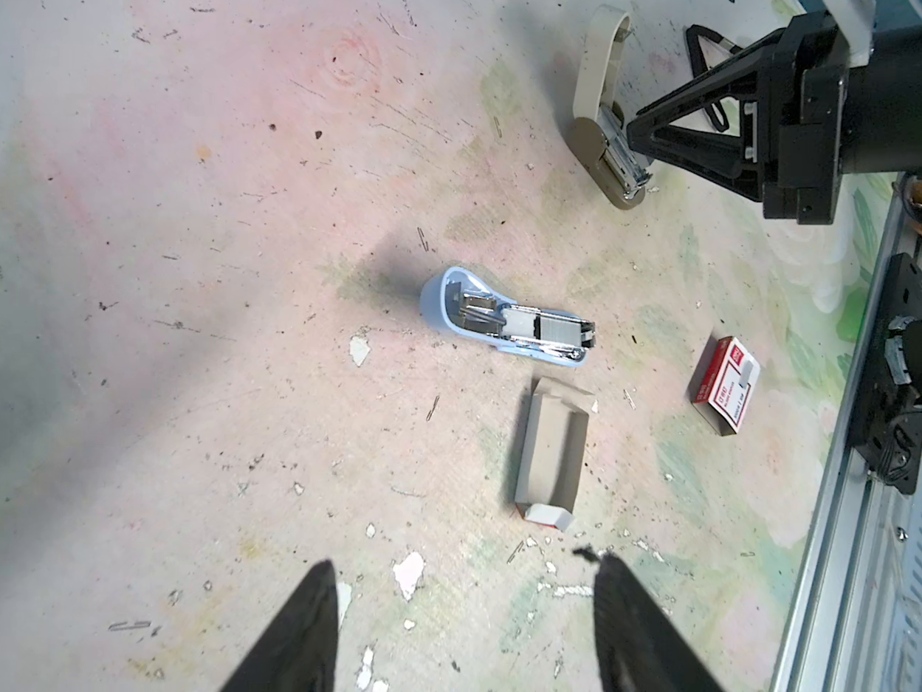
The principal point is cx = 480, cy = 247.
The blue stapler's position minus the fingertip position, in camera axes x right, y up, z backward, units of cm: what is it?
(2.0, 3.0, -15.1)
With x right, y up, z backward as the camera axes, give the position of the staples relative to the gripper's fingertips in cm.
(4.5, -2.8, -16.5)
